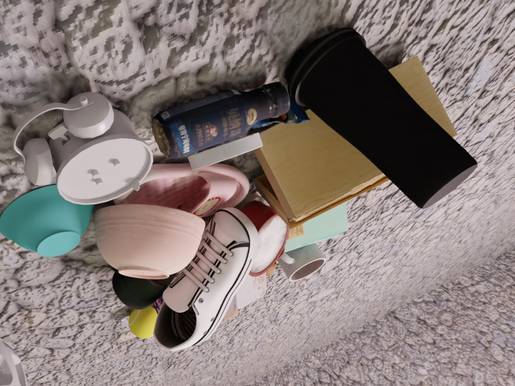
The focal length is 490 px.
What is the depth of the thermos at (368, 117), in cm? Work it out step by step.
Edges: (305, 46), (444, 196)
True span parallel to the image plane ≈ 23.4 cm
Span in pixels = √((444 − 305)² + (196 − 46)²) = 205 px
Distance = focal length × true span ÷ span in pixels = 490 × 23.4 ÷ 205 = 55.9 cm
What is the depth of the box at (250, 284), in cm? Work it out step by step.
Edges: (255, 193), (230, 319)
True span parallel to the image plane ≈ 21.9 cm
Span in pixels = √((255 − 230)² + (319 − 193)²) = 128 px
Distance = focal length × true span ÷ span in pixels = 490 × 21.9 ÷ 128 = 83.8 cm
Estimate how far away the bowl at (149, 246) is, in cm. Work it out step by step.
Edges: (94, 233), (200, 242)
True span parallel to the image plane ≈ 14.2 cm
Span in pixels = √((200 − 94)² + (242 − 233)²) = 106 px
Distance = focal length × true span ÷ span in pixels = 490 × 14.2 ÷ 106 = 65.6 cm
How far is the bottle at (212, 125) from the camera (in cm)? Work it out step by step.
Edges: (154, 140), (288, 95)
True span parallel to the image plane ≈ 16.2 cm
Span in pixels = √((288 − 154)² + (140 − 95)²) = 141 px
Distance = focal length × true span ÷ span in pixels = 490 × 16.2 ÷ 141 = 56.3 cm
